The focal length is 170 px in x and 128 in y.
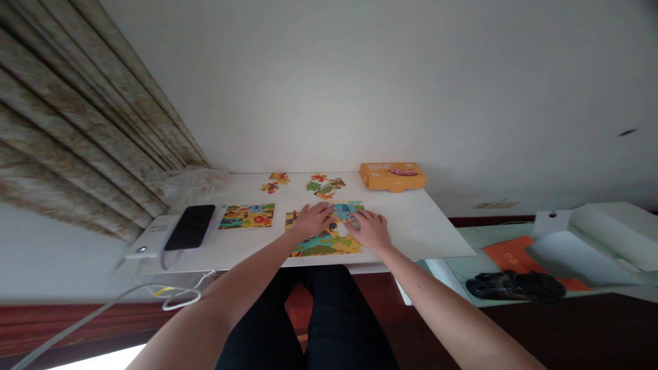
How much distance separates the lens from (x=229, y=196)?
22.53 inches

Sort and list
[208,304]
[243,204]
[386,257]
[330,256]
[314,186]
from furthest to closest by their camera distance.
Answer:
[314,186]
[243,204]
[330,256]
[386,257]
[208,304]

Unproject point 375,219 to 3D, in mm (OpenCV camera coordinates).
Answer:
(134, 134, 485)

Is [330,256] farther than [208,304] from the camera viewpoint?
Yes

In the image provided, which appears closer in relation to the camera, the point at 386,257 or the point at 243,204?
the point at 386,257

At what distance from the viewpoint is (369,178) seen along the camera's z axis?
62.1 cm

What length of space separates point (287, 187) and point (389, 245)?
1.380 feet

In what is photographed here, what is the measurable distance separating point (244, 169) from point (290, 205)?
0.319 m

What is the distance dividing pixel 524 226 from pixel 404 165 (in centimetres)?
87.5

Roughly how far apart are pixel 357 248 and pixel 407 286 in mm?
151

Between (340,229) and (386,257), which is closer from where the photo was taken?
(386,257)

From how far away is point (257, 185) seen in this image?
2.068 feet

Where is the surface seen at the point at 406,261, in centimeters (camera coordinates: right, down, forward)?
(16.7, 22.1, 35.8)

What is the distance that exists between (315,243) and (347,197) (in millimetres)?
234

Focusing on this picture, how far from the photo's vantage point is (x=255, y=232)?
18.51 inches

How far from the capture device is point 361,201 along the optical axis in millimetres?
589

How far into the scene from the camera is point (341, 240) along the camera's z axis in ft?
1.511

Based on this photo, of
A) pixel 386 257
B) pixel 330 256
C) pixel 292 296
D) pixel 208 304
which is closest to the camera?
pixel 208 304

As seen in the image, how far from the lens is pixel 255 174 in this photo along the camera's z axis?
0.671 metres

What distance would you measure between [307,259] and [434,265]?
59.2 centimetres

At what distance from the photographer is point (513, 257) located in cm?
63.7

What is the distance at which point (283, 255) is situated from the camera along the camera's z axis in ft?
1.137

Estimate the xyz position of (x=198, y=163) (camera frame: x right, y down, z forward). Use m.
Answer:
(-0.486, -0.108, 0.605)
